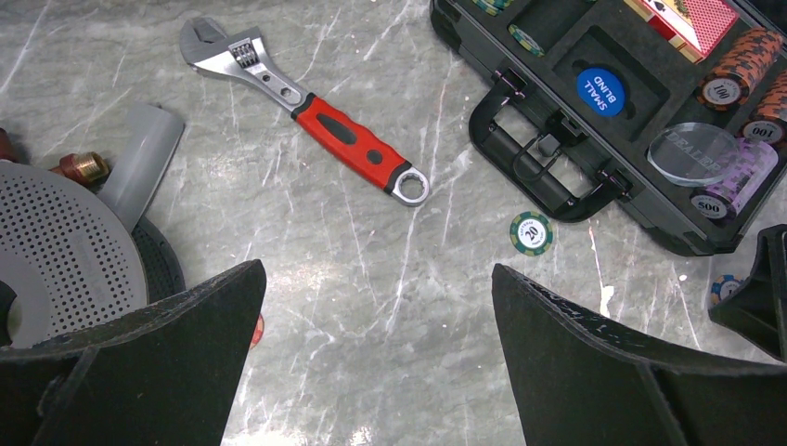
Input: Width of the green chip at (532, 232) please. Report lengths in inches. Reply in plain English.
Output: The green chip at (532, 232) is roughly 1.6 inches across.
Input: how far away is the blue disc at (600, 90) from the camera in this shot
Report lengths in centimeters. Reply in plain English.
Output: Looking through the camera, the blue disc at (600, 90) is about 35.4 centimeters away.
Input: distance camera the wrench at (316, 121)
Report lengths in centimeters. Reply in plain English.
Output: The wrench at (316, 121) has a depth from the camera of 34.0 centimeters.
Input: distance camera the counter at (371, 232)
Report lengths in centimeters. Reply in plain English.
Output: The camera sees the counter at (371, 232) at a depth of 34.3 centimeters.
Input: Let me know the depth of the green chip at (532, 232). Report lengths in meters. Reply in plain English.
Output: From the viewpoint of this photo, the green chip at (532, 232) is 0.358 meters away.
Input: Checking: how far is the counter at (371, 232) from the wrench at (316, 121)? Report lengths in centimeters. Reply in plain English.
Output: Measured point to point, the counter at (371, 232) and the wrench at (316, 121) are 10.6 centimeters apart.
